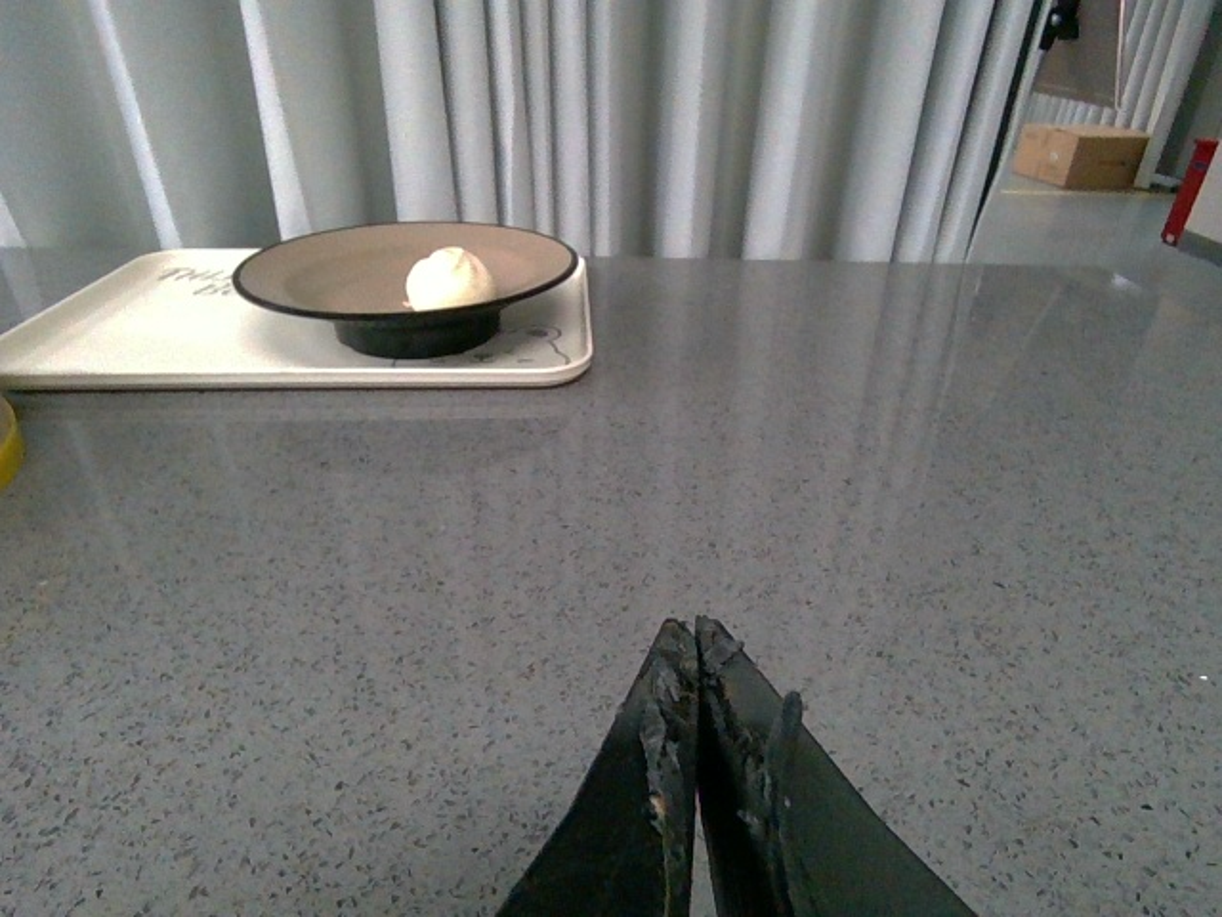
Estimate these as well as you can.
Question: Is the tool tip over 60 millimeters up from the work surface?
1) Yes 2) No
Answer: 1)

